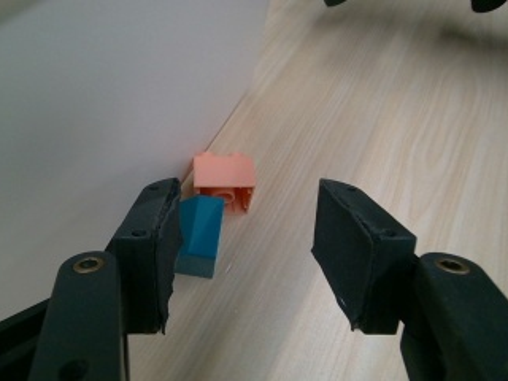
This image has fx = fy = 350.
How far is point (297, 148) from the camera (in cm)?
23.2
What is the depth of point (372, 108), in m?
0.26
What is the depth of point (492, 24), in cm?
32.3
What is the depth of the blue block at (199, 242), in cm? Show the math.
True size ≈ 4.0 cm
Opposite edges: (197, 275), (202, 195)
Size in pixels = sqrt((202 - 197)^2 + (275 - 195)^2) = 80 px
Depth = focal length * true size / size in pixels = 350 * 4.0 / 80 = 17.5 cm
